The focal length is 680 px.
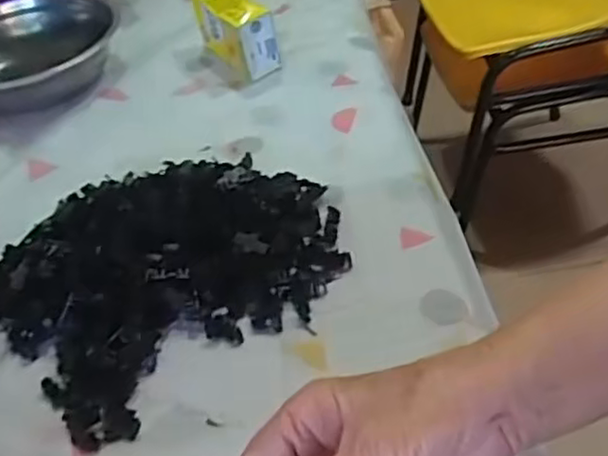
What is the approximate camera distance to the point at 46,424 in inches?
16.65

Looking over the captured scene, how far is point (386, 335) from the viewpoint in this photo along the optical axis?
442 mm

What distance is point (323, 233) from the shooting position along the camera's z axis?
1.699 ft

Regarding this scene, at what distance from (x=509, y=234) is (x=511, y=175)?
0.436ft

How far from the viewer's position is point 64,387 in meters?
0.440

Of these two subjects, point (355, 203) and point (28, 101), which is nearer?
point (355, 203)

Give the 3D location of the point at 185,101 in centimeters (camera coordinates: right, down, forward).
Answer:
(-11.7, -12.5, 67.6)

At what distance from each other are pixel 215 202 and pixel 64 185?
15.2cm

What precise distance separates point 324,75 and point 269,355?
33.1 cm

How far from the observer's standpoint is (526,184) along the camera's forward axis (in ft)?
3.865

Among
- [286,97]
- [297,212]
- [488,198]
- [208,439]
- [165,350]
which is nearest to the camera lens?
[208,439]

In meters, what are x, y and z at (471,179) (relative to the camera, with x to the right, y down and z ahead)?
(0.287, -0.084, 1.162)

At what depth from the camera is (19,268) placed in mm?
499

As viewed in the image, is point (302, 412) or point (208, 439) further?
point (208, 439)

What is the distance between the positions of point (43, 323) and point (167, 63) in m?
0.343

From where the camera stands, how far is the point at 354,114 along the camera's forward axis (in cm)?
62.7

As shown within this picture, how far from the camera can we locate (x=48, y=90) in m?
0.672

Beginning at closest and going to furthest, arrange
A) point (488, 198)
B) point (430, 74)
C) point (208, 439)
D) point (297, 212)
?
point (208, 439) < point (297, 212) < point (488, 198) < point (430, 74)

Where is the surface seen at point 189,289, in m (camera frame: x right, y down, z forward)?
(-0.078, 0.042, 0.472)

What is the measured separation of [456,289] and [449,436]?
0.195 meters

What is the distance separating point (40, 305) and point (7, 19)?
432 millimetres

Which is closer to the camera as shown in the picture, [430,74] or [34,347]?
[34,347]

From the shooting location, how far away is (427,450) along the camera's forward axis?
0.895ft
